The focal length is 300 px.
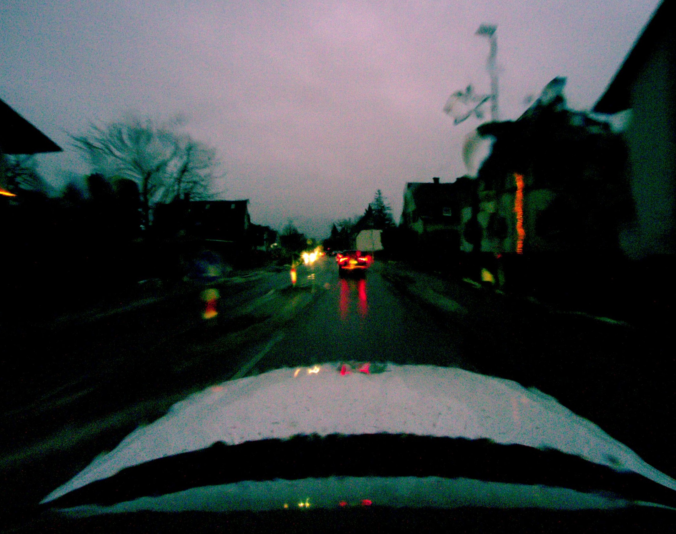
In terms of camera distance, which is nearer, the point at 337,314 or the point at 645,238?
the point at 337,314

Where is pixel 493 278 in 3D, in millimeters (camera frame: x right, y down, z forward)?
(5241, 388, 10024)

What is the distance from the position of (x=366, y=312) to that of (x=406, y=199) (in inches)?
1444

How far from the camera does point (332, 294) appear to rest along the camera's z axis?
11154 mm

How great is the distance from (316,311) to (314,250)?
470cm

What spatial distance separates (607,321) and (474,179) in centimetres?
1880

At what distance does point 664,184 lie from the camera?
8.39 metres

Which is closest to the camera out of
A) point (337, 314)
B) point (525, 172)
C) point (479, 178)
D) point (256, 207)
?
point (256, 207)

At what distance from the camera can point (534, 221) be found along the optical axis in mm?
16101

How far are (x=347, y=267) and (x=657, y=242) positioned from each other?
13.7 m

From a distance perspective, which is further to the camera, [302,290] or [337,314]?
[302,290]

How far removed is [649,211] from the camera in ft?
29.0

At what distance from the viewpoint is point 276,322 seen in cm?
647

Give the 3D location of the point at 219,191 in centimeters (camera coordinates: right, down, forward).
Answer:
(-851, -534, 2217)

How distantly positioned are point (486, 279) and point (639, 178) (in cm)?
586

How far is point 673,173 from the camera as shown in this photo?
8.13 meters

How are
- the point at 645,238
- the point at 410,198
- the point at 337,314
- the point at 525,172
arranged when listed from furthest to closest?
the point at 410,198, the point at 525,172, the point at 645,238, the point at 337,314

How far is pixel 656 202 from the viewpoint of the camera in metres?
8.65

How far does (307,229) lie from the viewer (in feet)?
40.0

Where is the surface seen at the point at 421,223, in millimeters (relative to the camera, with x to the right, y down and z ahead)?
(10140, -5287, 36474)

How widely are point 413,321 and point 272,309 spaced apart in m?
3.84

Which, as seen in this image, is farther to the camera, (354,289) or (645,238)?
(354,289)

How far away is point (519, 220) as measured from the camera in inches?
638
